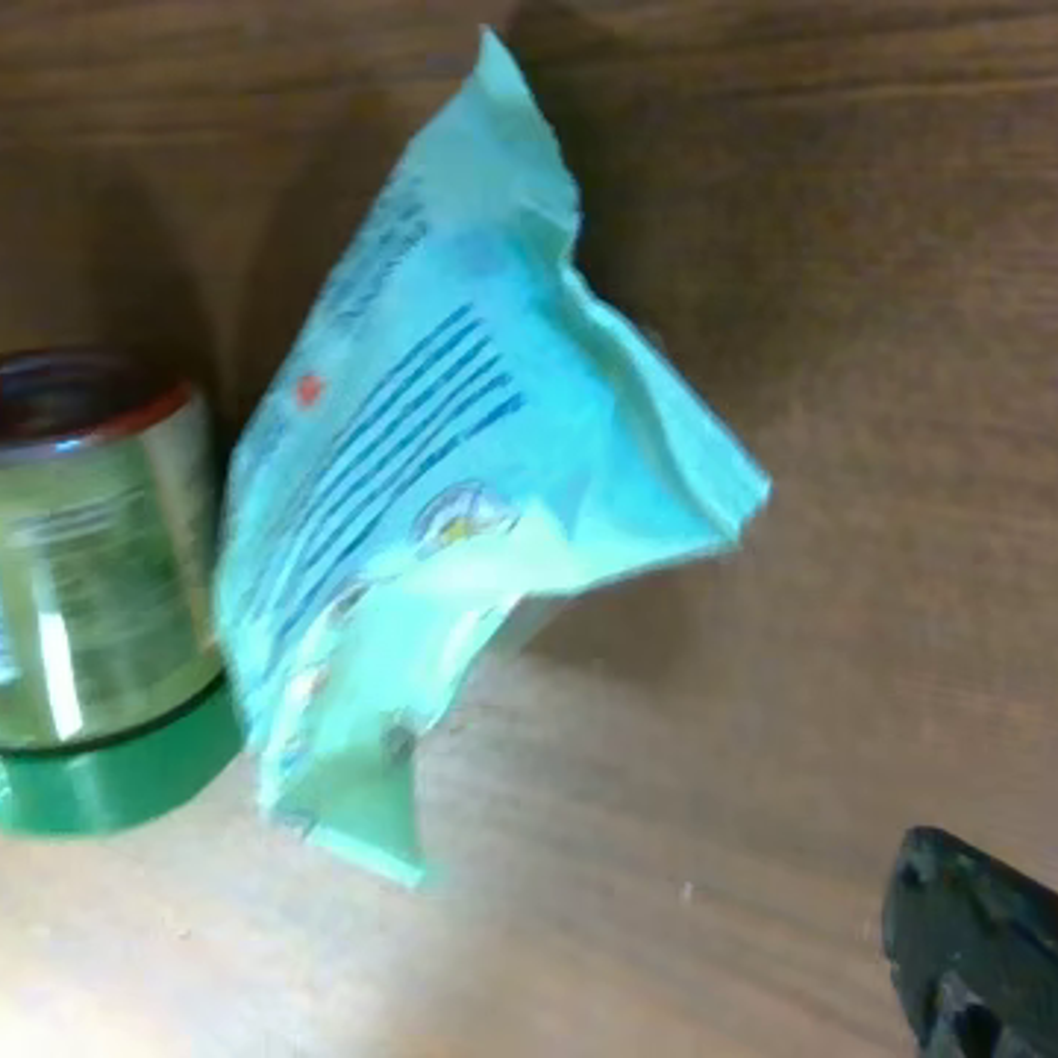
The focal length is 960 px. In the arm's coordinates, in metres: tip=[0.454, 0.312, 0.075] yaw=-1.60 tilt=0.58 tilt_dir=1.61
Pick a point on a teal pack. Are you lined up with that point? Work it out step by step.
Teal pack: at (489, 459)
Spot straight below the gripper: (694, 549)
Offset right in the picture ≈ -0.014 m
Offset up in the picture ≈ 0.029 m
Picture right, in the arm's axes = (cos(yaw), sin(yaw)) = (cos(-1.60), sin(-1.60)) = (-0.029, -1.000)
Picture up, in the arm's axes = (-sin(yaw), cos(yaw)) = (1.000, -0.029)
Move = offset right · picture right + offset up · picture up = -0.014 · (-0.029, -1.000) + 0.029 · (1.000, -0.029) = (0.029, 0.013) m
New position = tip + move = (0.454, 0.312) + (0.029, 0.013) = (0.483, 0.325) m
Distance to move = √(0.029² + 0.013²) = 0.032 m
Lined up (within 0.02 m)? 0.032 ≥ 0.02, so no
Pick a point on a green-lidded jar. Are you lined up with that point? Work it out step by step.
Green-lidded jar: at (24, 468)
Spot straight below the gripper: (694, 549)
Offset right in the picture ≈ -0.094 m
Offset up in the picture ≈ 0.012 m
Picture right, in the arm's axes = (cos(yaw), sin(yaw)) = (cos(-1.60), sin(-1.60)) = (-0.029, -1.000)
Picture up, in the arm's axes = (-sin(yaw), cos(yaw)) = (1.000, -0.029)
Move = offset right · picture right + offset up · picture up = -0.094 · (-0.029, -1.000) + 0.012 · (1.000, -0.029) = (0.015, 0.094) m
New position = tip + move = (0.454, 0.312) + (0.015, 0.094) = (0.469, 0.406) m
Distance to move = √(0.015² + 0.094²) = 0.095 m
Lined up (within 0.02 m)? 0.095 ≥ 0.02, so no
